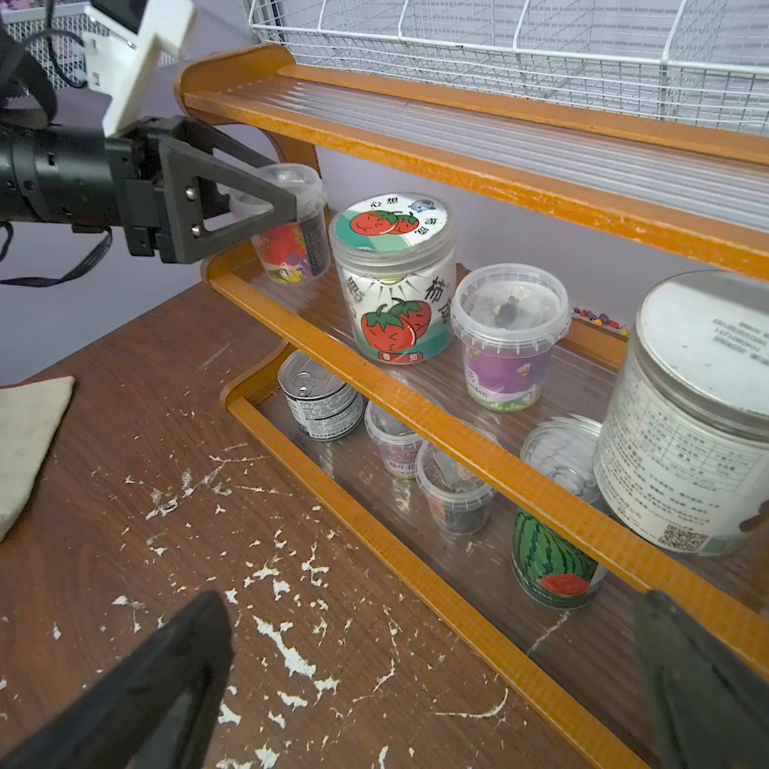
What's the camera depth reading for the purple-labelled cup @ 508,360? 24.4 cm.
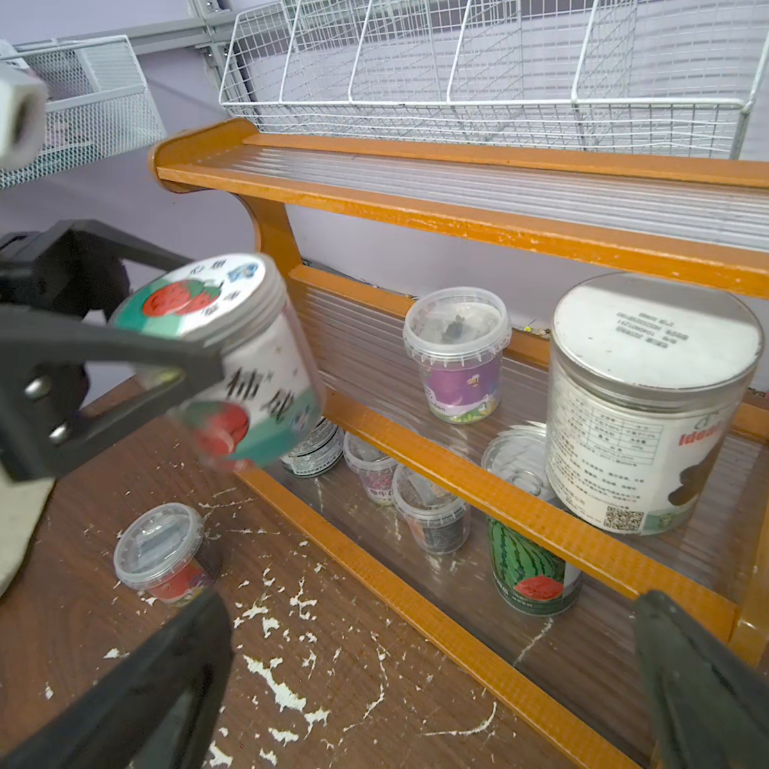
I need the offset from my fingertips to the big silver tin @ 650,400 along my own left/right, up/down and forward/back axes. Right 8.7 cm / up 0.3 cm / forward 8.5 cm.
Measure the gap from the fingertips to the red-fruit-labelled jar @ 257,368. 14.5 cm.
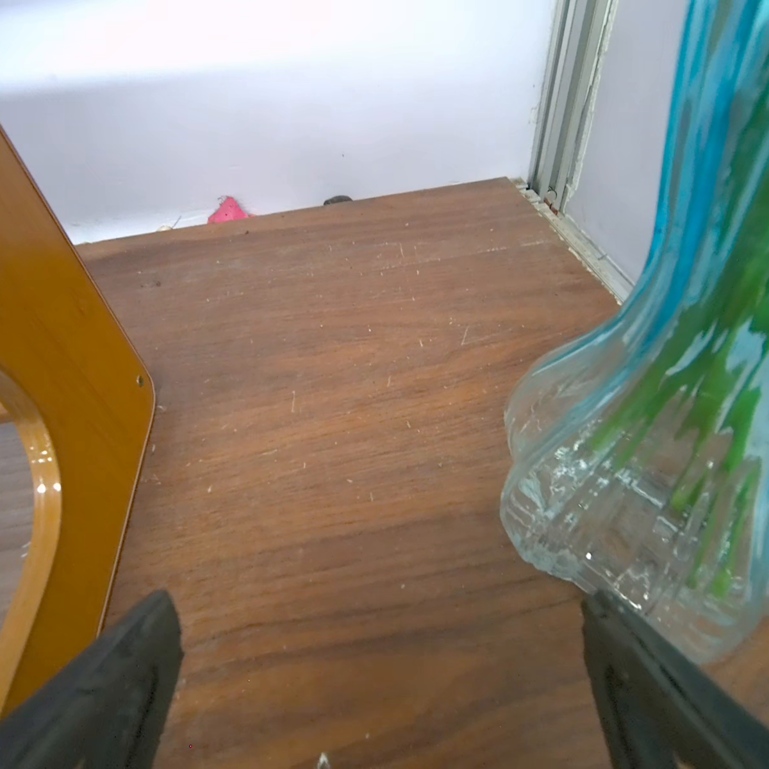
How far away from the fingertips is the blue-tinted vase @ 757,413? 11.2 cm.
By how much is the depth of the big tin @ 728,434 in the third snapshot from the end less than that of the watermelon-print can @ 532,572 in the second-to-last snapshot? 13.6 cm.
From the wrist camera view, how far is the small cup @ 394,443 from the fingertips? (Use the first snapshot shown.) 27.0 cm.
